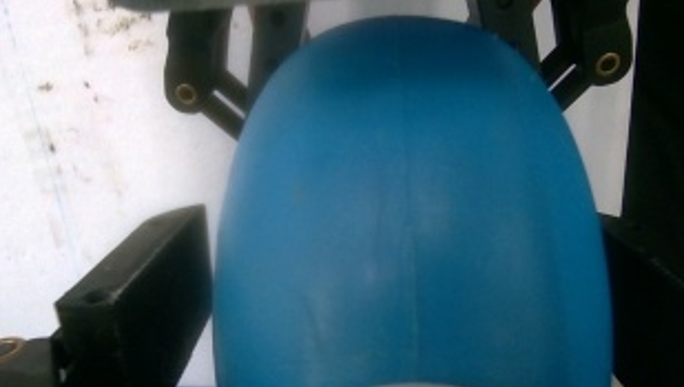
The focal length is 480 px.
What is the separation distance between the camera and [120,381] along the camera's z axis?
0.071 meters

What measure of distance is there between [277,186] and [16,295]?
29.2 cm

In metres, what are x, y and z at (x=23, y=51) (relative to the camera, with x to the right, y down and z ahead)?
(-0.163, -0.072, 0.247)

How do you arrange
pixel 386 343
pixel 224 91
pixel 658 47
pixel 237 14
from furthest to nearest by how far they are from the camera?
pixel 658 47, pixel 237 14, pixel 224 91, pixel 386 343

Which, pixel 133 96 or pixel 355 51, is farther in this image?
pixel 133 96

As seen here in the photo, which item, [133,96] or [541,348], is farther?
[133,96]

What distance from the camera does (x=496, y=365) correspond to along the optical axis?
63mm

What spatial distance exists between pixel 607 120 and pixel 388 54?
0.190 metres

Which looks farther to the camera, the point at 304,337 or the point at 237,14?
the point at 237,14

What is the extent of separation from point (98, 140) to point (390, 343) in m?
0.240

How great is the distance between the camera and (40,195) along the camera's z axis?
26.6 cm

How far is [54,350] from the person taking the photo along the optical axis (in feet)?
0.224

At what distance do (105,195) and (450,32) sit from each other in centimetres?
23.5

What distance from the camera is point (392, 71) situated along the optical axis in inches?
2.98

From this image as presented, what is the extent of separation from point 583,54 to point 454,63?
0.145 ft

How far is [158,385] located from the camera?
0.080 meters

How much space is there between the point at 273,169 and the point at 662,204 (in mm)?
334

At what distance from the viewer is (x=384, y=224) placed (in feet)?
0.215

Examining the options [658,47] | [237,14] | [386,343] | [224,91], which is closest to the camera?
[386,343]

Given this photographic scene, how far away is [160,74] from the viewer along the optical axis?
24.2 centimetres

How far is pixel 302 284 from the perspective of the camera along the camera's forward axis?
0.066 meters

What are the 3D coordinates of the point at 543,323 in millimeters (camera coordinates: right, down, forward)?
(27, 18, 64)

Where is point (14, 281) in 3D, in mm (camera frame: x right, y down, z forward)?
(-197, 53, 283)
